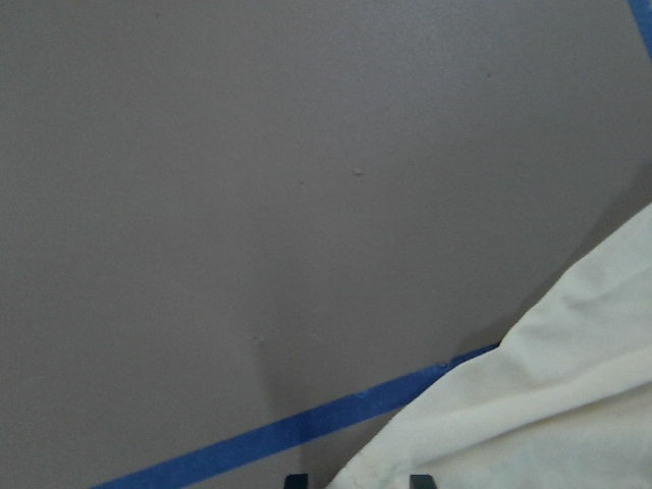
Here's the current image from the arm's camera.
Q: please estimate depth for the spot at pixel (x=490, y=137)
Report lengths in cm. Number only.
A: 18.7
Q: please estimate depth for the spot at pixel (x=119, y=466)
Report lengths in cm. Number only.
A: 15.3
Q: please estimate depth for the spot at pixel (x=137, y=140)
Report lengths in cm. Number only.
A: 16.8
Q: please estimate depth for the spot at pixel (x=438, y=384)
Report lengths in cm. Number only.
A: 16.9
